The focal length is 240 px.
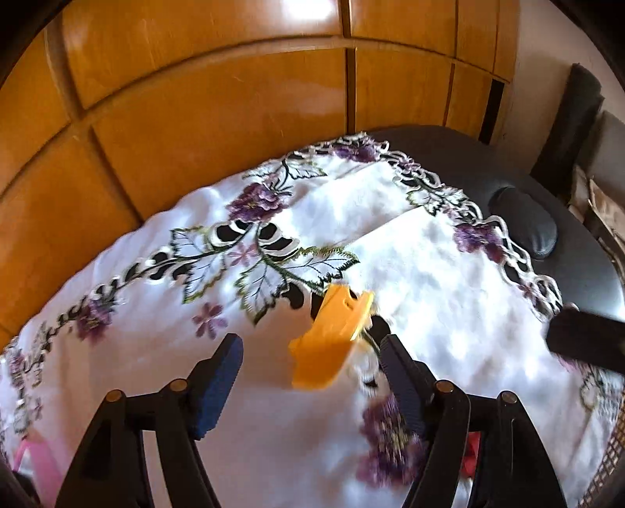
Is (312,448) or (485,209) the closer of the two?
(312,448)

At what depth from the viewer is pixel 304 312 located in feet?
0.53

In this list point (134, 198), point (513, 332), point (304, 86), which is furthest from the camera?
point (304, 86)

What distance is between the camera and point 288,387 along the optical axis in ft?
0.44

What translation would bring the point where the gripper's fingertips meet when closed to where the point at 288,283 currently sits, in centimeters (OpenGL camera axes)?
(-1.6, 2.7, -4.4)

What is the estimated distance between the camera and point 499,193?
0.24m

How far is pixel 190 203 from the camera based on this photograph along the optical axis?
0.24 metres

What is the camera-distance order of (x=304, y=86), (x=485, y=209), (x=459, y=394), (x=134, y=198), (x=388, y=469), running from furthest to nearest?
(x=304, y=86) → (x=134, y=198) → (x=485, y=209) → (x=388, y=469) → (x=459, y=394)

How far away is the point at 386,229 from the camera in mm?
201

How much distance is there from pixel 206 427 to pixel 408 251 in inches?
7.21

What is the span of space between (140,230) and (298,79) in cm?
29.4

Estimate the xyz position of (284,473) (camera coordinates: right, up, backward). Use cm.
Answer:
(-1.5, -11.4, -10.1)

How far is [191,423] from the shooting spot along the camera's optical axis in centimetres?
5.8

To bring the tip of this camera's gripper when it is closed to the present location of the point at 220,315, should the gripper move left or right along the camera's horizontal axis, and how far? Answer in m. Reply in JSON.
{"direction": "left", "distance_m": 0.064}

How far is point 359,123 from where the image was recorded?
375 millimetres

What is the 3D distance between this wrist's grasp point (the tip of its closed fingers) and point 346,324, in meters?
0.02

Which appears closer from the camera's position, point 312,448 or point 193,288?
point 312,448

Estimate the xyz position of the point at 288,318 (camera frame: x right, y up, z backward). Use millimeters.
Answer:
(-15, -30, -161)

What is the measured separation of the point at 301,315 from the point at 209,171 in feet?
0.83

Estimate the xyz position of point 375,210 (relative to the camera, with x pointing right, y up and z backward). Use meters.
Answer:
(0.061, 0.059, -0.215)

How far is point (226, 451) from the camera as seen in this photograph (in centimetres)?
10.9

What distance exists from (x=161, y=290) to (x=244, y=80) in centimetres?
27.0

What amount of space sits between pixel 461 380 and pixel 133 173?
39.0cm

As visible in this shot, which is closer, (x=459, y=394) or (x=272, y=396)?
(x=459, y=394)

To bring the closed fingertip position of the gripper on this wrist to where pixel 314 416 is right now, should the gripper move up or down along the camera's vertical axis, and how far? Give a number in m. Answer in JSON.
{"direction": "down", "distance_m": 0.049}

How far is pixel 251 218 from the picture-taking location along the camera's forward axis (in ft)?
0.71

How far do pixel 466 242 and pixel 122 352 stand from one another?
31.6cm
